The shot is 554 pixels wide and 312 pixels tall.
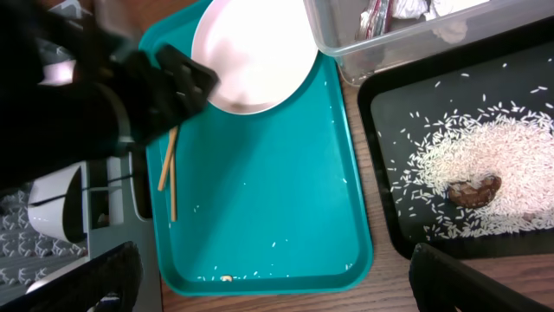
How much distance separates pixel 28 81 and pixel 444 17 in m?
0.280

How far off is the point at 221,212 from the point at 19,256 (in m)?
0.421

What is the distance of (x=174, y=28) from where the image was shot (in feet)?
1.439

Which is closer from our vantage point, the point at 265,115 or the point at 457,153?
the point at 457,153

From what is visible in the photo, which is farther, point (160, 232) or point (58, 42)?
point (160, 232)

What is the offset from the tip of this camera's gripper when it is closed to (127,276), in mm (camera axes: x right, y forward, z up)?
(-45, -8, -3)

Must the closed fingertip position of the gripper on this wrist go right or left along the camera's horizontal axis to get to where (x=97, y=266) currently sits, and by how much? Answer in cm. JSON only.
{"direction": "left", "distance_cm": 4.7}

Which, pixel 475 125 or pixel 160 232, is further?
pixel 160 232

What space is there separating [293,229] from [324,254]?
0.046m

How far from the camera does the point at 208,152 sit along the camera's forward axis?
39.9cm

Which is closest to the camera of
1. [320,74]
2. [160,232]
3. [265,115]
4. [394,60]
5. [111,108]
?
[111,108]

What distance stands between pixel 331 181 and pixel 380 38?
165 mm

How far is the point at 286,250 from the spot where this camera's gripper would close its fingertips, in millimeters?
264

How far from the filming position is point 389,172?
0.305m

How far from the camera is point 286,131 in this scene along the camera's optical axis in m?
0.355

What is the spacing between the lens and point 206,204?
396 millimetres

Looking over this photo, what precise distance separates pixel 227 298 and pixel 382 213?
23.4 cm

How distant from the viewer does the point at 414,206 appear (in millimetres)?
293

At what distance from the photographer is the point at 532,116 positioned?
10.17 inches

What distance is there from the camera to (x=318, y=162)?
0.336 metres

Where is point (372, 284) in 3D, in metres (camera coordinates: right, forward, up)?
(0.107, 0.306, -0.142)

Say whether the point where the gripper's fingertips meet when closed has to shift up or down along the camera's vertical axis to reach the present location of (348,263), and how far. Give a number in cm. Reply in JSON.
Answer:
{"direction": "down", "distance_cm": 8.7}

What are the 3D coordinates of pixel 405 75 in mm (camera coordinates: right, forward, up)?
(134, 287, 81)

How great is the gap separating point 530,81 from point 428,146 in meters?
0.104

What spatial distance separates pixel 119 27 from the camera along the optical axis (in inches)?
17.12

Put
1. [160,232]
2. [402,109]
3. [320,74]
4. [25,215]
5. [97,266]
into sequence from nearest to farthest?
[97,266] → [402,109] → [320,74] → [160,232] → [25,215]

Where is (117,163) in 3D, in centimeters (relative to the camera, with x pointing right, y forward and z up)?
(-22.4, 39.8, -1.2)
